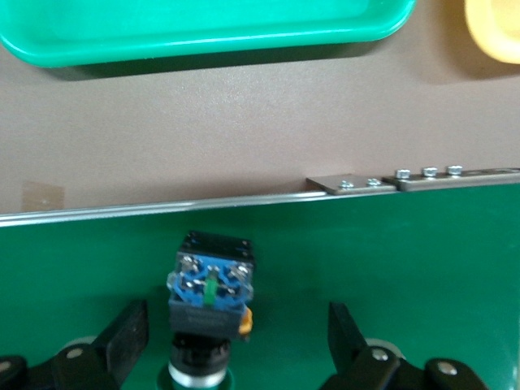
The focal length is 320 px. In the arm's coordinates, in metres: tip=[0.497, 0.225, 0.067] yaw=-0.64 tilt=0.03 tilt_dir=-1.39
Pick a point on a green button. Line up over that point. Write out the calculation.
Green button: pixel (210, 287)
Going straight down, the gripper lands at: (241, 310)
Offset right in the image ~ -0.011 m
Offset up in the image ~ 0.028 m
Image right, in the arm's axes = (cos(yaw), sin(yaw)) = (cos(-0.64), sin(-0.64)) = (0.802, -0.597)
Image up, in the arm's axes = (-sin(yaw), cos(yaw)) = (0.597, 0.802)
Move = offset right * image right + offset up * image up = -0.011 * (0.802, -0.597) + 0.028 * (0.597, 0.802) = (0.008, 0.029) m
Target = tip + move = (0.497, 0.225) + (0.008, 0.029) = (0.505, 0.254) m
Length of the move = sqrt(0.008**2 + 0.029**2) = 0.030 m
Lined up before the move (within 0.02 m)? 0.030 >= 0.02, so no
